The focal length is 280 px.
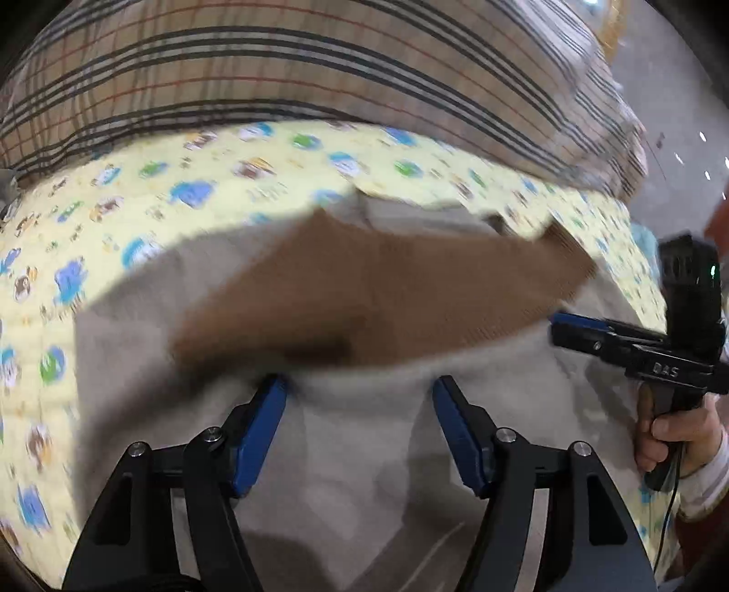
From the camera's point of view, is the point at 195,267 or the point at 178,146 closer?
the point at 195,267

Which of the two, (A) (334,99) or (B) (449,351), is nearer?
(B) (449,351)

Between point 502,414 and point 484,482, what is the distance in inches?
2.92

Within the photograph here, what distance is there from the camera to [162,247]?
139 millimetres

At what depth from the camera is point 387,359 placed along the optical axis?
0.12 metres

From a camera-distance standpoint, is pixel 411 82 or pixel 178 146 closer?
pixel 178 146

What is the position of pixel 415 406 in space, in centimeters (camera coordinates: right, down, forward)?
(2.5, 4.5, 11.8)

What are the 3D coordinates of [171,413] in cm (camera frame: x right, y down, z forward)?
(-8.1, 4.6, 9.5)

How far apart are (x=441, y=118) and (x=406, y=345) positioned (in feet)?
0.98

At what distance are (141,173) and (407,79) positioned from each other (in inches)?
10.78

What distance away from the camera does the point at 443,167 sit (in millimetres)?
257

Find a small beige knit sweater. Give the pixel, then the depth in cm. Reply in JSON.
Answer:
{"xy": [365, 456], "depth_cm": 10.5}

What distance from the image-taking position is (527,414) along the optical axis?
12.6 centimetres

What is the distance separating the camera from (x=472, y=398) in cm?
12.6

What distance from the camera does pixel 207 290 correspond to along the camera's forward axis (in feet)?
0.40

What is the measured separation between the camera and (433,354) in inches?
5.00

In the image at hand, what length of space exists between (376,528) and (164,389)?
10.6 cm

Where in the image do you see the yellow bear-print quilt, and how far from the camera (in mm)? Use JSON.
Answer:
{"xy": [137, 205], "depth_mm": 147}

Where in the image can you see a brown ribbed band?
(387, 296)

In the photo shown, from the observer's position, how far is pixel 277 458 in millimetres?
97
